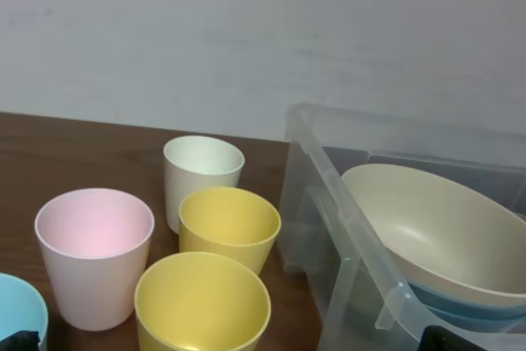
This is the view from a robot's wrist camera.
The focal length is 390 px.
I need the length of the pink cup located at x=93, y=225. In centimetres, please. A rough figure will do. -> 10
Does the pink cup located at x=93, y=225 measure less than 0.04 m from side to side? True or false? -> False.
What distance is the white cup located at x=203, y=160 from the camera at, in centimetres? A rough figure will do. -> 39
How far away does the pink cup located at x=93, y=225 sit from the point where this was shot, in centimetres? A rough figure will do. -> 29
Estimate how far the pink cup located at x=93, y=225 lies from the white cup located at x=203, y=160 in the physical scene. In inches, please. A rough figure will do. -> 5
